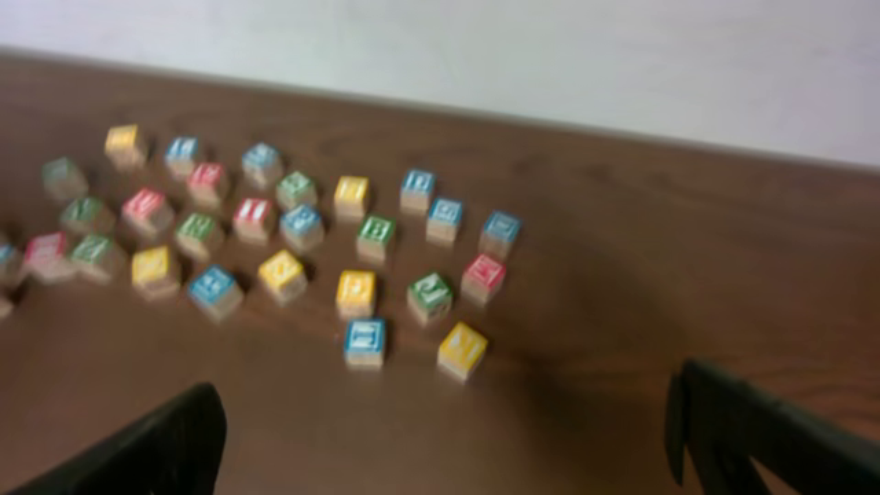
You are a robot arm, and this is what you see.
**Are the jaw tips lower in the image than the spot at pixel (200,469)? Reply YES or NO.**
NO.

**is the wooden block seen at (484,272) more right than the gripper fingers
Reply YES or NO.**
YES.

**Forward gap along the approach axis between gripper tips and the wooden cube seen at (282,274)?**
11.3 inches.

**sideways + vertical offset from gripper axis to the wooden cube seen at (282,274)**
Left: 5.6 inches / down: 4.8 inches.

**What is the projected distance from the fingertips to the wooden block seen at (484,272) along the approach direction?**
11.5 inches.

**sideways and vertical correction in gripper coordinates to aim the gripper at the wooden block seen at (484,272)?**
Right: 1.7 inches / down: 4.8 inches.

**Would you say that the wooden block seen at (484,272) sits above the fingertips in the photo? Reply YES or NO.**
YES.

